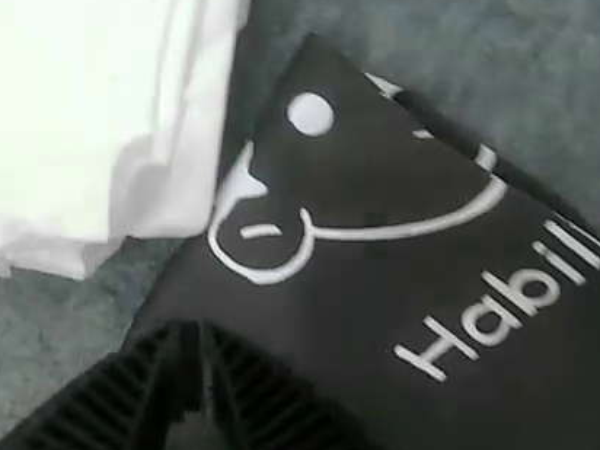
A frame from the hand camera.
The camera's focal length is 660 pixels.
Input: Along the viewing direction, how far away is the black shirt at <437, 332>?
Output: Roughly 0.197 m.
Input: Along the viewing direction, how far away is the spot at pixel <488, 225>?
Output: Roughly 0.182 m.
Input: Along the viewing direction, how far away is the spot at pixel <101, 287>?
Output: Roughly 0.193 m.
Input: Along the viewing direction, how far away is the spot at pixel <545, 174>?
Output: Roughly 0.208 m.
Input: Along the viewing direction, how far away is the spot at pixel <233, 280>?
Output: Roughly 0.181 m.
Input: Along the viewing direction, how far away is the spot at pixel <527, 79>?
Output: Roughly 0.198 m.
